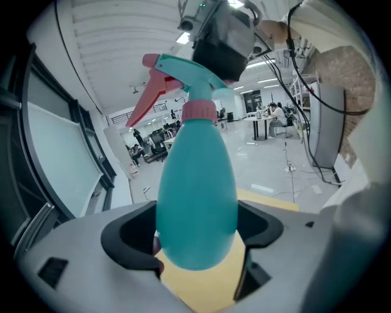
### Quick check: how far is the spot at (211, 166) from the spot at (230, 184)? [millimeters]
26

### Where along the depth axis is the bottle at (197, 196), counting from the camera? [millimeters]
68

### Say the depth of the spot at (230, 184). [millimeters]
78

